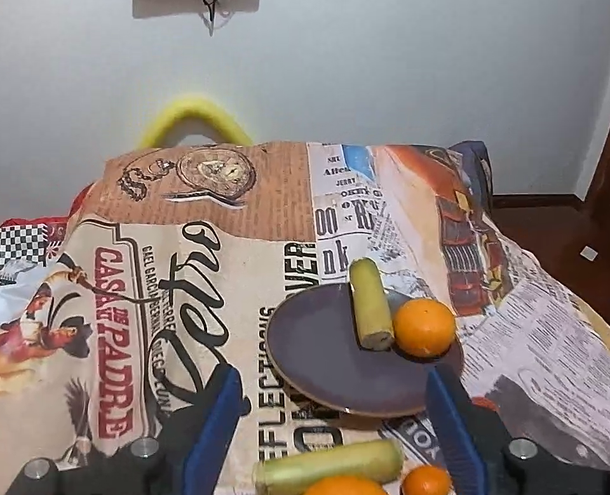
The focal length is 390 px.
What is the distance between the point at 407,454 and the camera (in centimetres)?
28.2

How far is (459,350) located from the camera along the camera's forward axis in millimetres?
363

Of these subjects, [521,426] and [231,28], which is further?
[231,28]

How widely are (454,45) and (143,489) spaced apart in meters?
1.636

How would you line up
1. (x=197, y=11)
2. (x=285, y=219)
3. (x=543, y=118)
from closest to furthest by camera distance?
(x=285, y=219) < (x=197, y=11) < (x=543, y=118)

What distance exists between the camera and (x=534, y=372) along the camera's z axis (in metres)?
0.350

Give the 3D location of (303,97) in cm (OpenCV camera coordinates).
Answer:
(-1.2, -54.1, 133.8)

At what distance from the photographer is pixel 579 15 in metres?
1.282

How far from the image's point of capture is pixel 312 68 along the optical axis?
128.1 cm

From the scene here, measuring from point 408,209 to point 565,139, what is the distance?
176.8 centimetres

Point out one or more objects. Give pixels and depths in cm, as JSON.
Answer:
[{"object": "cloth-covered table", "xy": [18, 371], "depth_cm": 27.2}, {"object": "dark purple plate", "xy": [316, 358], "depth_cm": 36.1}]

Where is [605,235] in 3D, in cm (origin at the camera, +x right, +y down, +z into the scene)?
(169.2, -9.6, 173.8)

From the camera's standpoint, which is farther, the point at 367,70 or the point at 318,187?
the point at 367,70

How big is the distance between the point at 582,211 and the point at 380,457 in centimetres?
233.2

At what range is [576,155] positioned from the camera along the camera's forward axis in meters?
1.809

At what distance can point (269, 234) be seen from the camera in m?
0.534

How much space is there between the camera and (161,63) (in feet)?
3.733

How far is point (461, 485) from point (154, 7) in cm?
137.0
